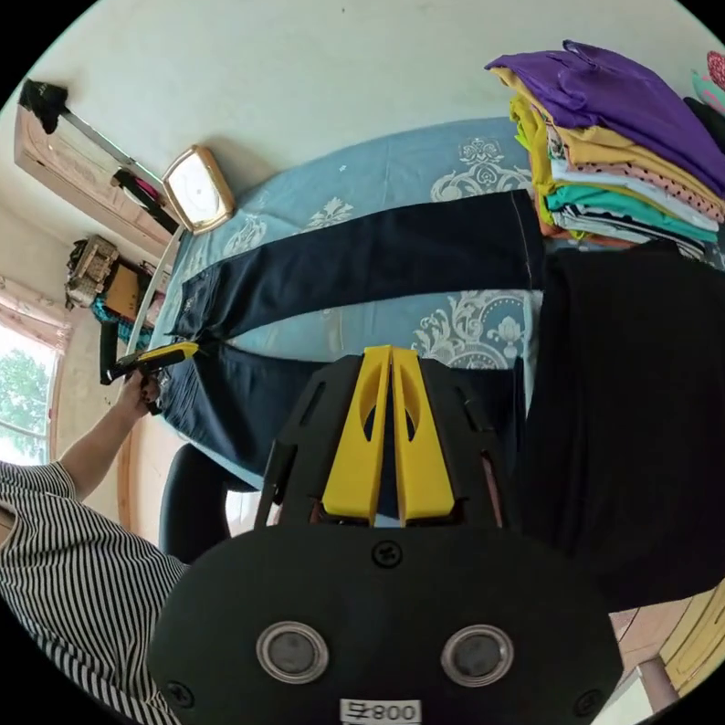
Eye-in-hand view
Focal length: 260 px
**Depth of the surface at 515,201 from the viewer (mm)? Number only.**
337

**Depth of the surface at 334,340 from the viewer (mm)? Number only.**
428

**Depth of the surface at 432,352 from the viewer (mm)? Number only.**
343

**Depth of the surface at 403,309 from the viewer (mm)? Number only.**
383

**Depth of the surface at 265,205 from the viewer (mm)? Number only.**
717

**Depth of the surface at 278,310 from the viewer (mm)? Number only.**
519

